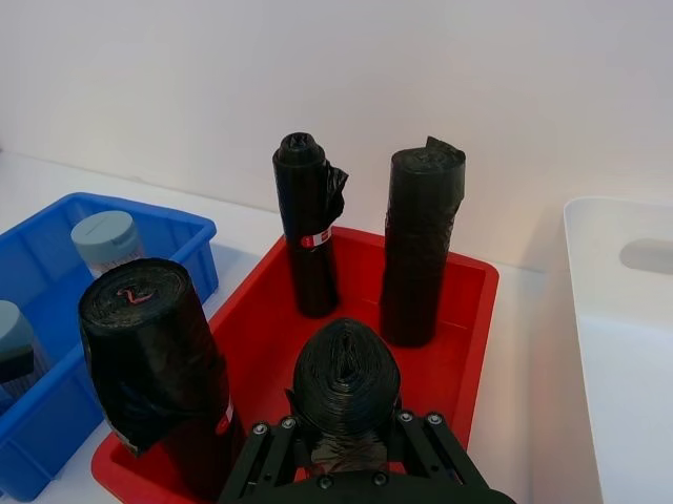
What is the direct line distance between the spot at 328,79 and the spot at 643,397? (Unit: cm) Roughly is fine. Around 36 centimeters, point to point.
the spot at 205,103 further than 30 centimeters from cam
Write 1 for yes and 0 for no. 1
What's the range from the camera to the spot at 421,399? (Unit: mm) I'd estimate 308 millimeters.
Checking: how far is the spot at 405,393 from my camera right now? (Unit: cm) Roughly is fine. 31 centimeters from the camera.
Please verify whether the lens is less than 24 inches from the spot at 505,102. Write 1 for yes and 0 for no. 1
